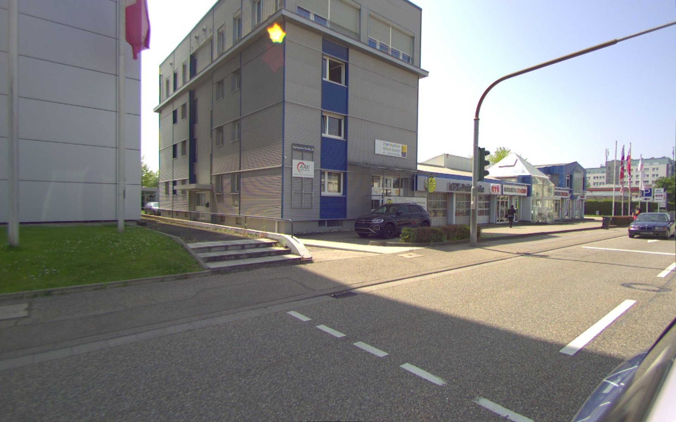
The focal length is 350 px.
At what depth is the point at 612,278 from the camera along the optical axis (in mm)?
7450

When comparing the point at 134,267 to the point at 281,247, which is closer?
the point at 134,267

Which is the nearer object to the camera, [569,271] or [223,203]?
[569,271]

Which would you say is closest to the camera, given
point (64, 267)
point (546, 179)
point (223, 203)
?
point (64, 267)

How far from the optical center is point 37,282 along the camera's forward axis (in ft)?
17.8

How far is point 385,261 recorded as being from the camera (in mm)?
8711

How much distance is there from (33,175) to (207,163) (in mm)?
14108

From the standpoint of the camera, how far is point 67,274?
5.74 metres

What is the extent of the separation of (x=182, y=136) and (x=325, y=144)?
15234mm

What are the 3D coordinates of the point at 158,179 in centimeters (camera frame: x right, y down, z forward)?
(-1679, -256, 3357)

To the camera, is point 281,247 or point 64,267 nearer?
point 64,267

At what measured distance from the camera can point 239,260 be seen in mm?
7365

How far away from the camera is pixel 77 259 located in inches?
249

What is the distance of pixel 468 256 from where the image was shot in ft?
33.2

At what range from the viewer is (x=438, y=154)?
3519 centimetres

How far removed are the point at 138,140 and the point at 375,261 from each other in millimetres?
9390

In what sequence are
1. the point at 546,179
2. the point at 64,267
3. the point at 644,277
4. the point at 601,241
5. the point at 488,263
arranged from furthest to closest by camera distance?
the point at 546,179 > the point at 601,241 > the point at 488,263 > the point at 644,277 > the point at 64,267

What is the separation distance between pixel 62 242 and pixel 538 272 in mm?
10353

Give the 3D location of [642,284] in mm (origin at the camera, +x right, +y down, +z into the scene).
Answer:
(6187, 1488, 6989)

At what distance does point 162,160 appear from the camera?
32532mm

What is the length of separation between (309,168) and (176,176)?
1667 centimetres

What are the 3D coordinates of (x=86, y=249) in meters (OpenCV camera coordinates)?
(-4.82, 0.80, 6.81)

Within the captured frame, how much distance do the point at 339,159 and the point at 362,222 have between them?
14.6ft
